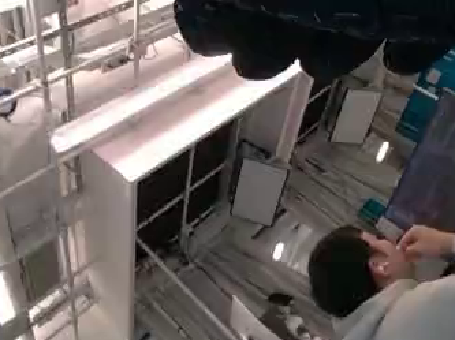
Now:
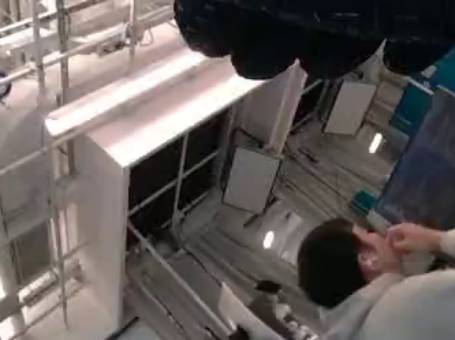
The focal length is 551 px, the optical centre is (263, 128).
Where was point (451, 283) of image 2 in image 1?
out of view
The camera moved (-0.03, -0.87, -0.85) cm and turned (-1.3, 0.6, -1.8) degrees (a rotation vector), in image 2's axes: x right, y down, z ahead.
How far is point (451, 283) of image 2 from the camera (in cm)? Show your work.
Same point in image 1: out of view, so can't triangulate
Estimated depth ≈ 105.2 cm
